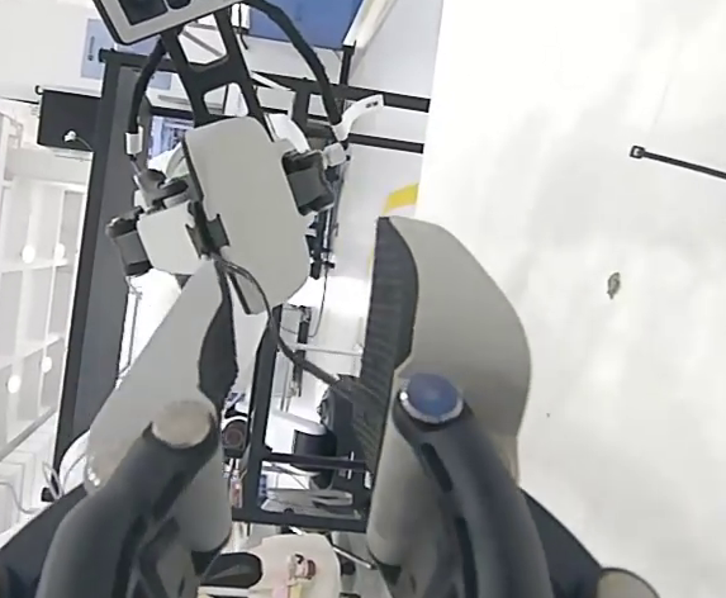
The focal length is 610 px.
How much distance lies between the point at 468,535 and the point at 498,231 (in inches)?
17.87

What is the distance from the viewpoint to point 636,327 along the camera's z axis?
1.060ft

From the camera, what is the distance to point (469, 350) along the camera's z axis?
9.6 cm

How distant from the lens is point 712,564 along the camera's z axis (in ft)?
0.85

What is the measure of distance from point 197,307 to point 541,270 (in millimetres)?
355

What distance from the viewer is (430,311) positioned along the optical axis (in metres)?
0.10

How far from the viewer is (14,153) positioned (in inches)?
151.04

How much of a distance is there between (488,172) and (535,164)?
0.10m

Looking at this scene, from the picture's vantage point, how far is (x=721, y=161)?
0.27m

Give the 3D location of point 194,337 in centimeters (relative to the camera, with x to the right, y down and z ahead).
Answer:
(-2.8, 0.7, 10.3)

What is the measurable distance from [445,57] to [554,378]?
45.2cm

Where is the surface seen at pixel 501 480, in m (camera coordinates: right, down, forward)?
(0.016, 0.022, 0.079)

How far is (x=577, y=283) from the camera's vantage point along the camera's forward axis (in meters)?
0.38

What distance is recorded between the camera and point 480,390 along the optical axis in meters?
0.09

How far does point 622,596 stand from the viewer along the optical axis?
0.07 metres

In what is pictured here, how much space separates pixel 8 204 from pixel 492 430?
4614 millimetres

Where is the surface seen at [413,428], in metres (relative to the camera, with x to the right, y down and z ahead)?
(0.006, 0.017, 0.084)
